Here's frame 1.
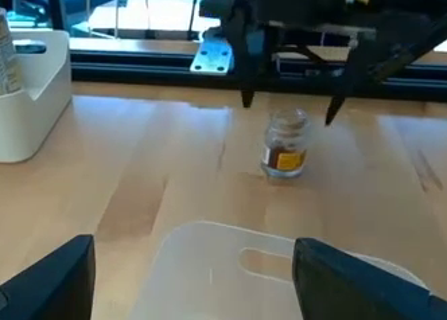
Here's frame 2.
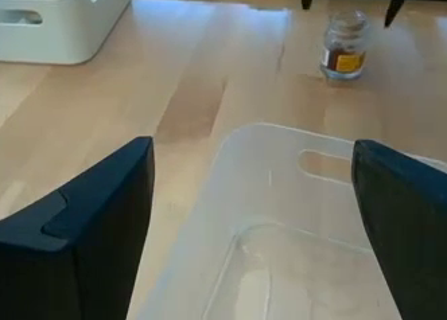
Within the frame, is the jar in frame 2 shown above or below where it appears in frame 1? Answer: above
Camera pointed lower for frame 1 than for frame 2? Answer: no
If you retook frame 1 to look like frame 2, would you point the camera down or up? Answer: down
